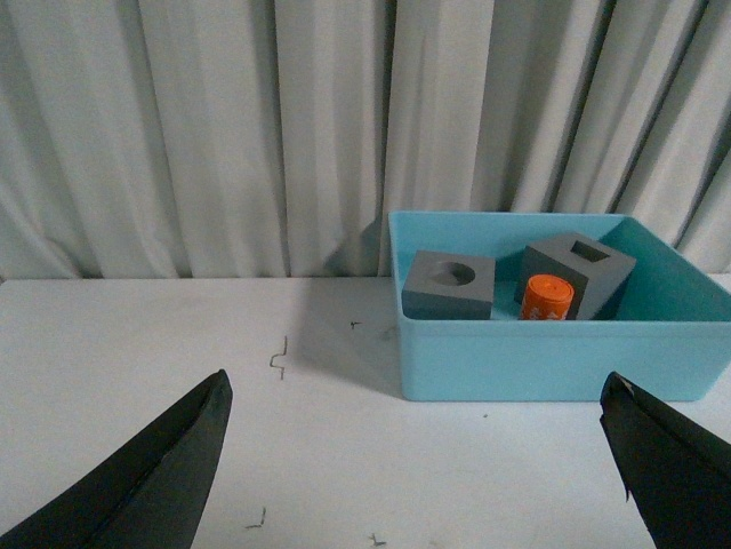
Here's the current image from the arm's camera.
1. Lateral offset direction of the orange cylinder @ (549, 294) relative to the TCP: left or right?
Right
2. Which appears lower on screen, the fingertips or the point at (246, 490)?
The point at (246, 490)
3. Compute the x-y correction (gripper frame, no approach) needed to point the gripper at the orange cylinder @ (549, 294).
Right 173 mm, then down 165 mm
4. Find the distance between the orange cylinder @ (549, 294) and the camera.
446 mm
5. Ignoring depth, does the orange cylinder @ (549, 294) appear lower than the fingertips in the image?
No
